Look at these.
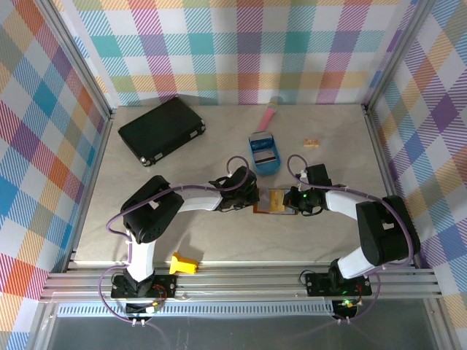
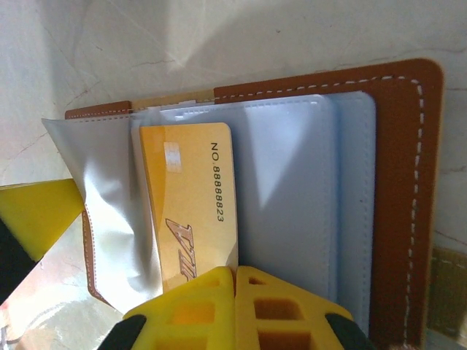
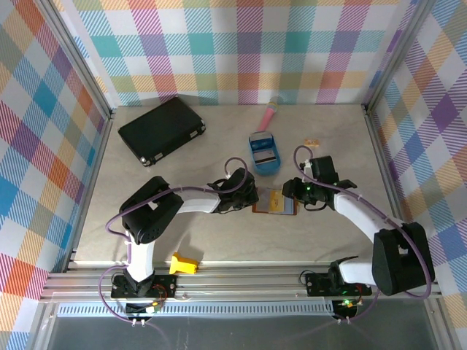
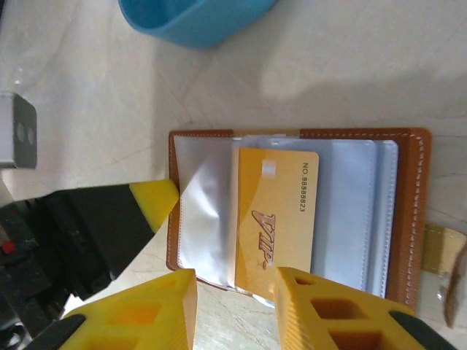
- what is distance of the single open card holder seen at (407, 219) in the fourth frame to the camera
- 125mm
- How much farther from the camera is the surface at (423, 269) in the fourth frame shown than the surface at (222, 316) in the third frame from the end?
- 64mm
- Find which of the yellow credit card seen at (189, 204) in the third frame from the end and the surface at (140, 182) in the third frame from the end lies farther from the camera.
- the surface at (140, 182) in the third frame from the end
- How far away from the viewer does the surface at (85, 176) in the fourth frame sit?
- 289mm
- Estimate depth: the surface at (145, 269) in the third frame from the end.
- 128mm
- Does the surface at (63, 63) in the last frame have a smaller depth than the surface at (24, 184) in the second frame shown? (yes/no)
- no
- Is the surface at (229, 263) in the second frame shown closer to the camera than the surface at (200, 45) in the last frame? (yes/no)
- yes
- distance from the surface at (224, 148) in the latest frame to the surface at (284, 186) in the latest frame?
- 50mm
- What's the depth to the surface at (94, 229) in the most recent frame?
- 161mm
